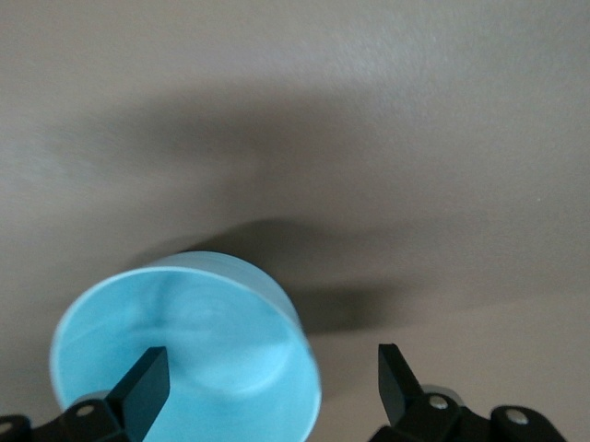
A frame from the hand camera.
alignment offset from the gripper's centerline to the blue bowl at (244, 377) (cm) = 1.9 left, then 3.4 down
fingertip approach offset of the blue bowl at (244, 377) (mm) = 38
